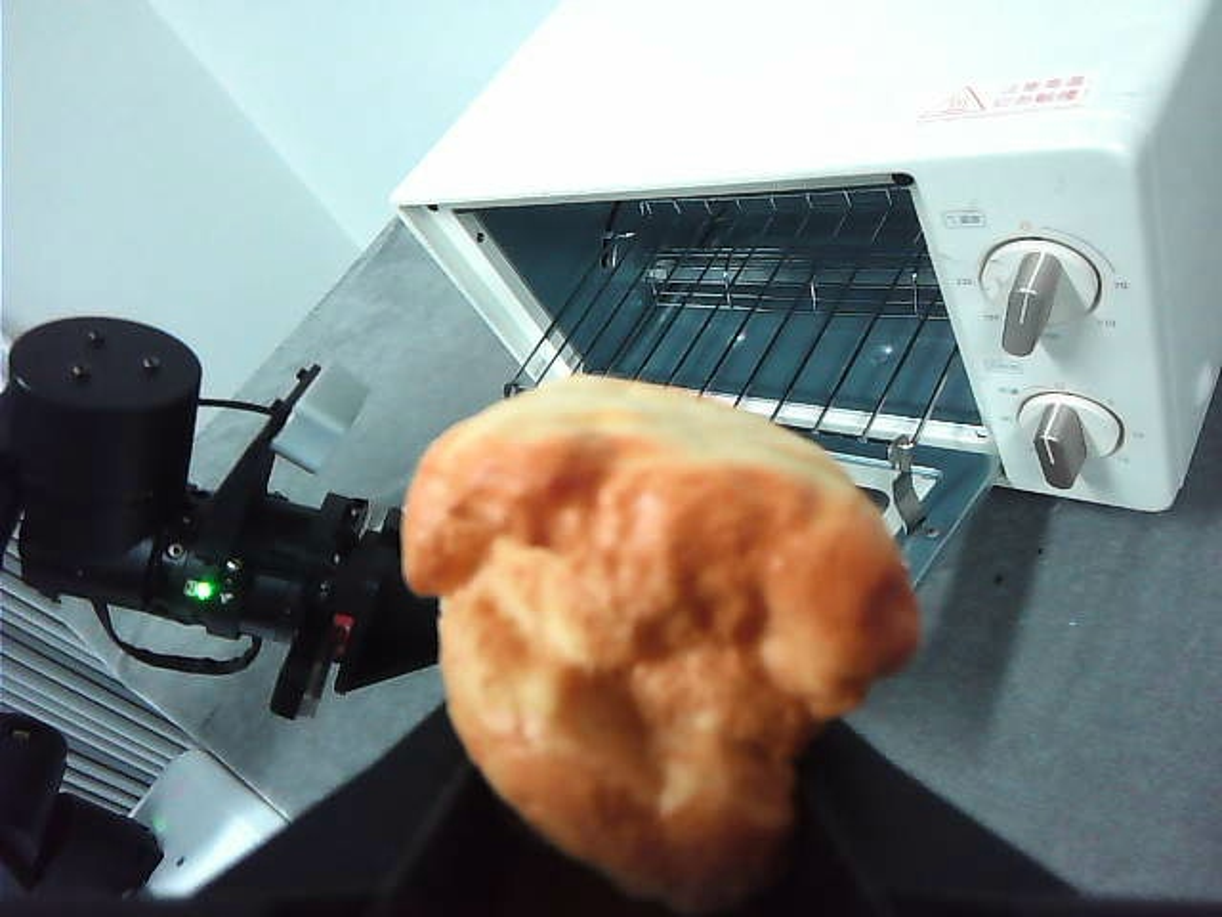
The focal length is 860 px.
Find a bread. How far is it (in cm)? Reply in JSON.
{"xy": [652, 631], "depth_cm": 7.5}
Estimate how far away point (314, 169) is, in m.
1.459
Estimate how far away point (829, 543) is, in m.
0.077
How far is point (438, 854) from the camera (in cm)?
7.6
